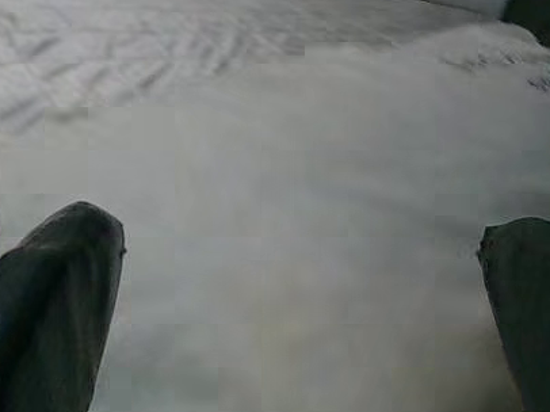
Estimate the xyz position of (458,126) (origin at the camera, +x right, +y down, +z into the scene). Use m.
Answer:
(0.111, -0.048, 0.339)

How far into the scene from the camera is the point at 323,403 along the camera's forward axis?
0.193m

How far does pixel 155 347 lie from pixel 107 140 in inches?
5.74

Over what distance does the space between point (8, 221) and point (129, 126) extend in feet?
0.284

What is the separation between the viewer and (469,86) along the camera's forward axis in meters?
0.389

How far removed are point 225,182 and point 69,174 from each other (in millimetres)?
93

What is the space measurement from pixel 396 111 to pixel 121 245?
0.264 m

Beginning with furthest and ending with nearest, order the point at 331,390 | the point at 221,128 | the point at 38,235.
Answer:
the point at 221,128 → the point at 331,390 → the point at 38,235

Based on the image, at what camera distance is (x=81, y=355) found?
0.080m

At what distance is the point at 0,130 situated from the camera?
0.534m

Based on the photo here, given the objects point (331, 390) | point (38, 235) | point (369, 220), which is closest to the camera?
point (38, 235)

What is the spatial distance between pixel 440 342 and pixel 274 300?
0.067 meters

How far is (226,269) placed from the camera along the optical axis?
0.235 meters

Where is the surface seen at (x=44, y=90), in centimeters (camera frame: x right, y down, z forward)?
(-26.2, -13.1, 61.7)

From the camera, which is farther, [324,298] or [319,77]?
[319,77]

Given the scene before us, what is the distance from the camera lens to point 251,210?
0.257 meters

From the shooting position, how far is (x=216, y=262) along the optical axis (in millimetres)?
238

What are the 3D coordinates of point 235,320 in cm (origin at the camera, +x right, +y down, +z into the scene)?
(-1.6, 4.6, 21.9)

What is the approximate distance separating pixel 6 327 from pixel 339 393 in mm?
154

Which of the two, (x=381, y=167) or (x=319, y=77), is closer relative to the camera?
(x=381, y=167)

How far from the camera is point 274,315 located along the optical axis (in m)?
0.218

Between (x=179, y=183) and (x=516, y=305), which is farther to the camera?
(x=179, y=183)

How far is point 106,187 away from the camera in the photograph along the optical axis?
28.4 cm
